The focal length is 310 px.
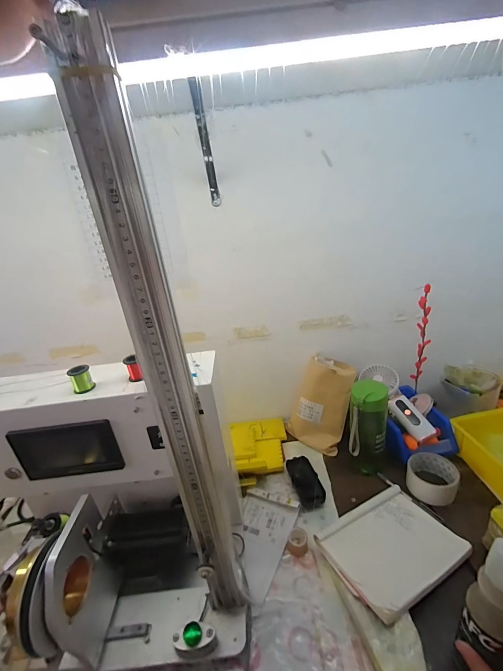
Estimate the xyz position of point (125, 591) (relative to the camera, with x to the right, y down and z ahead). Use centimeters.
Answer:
(-19.9, 40.6, 48.8)

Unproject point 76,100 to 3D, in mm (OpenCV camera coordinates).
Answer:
(-114, -153, 201)

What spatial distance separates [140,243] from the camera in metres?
0.238

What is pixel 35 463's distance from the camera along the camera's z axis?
0.443 metres

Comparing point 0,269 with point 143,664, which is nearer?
point 143,664

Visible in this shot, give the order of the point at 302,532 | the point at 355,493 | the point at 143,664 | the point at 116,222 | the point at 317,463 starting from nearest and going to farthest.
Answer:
the point at 116,222 < the point at 143,664 < the point at 302,532 < the point at 355,493 < the point at 317,463

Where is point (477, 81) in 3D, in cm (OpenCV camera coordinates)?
(39.4, -44.4, 53.8)

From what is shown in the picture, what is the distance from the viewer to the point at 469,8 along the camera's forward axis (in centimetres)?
27.9

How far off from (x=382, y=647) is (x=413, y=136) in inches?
32.32

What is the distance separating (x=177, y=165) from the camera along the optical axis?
0.577 metres

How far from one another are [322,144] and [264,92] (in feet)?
0.449

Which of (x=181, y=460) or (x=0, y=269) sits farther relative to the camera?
(x=0, y=269)

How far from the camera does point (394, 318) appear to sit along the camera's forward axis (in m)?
0.727

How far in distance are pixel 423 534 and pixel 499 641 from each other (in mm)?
192

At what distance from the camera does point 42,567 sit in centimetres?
35.0

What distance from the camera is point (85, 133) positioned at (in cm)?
20.7

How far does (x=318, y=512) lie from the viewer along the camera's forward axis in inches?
23.28

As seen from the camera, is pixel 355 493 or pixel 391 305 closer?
pixel 355 493

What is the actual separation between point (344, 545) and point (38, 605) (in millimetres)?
418

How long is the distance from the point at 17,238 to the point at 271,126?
0.696m

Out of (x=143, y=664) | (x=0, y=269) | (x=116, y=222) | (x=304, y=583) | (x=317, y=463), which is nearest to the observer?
(x=116, y=222)

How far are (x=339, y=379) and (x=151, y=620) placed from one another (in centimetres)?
51.3

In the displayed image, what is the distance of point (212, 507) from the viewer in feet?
1.199
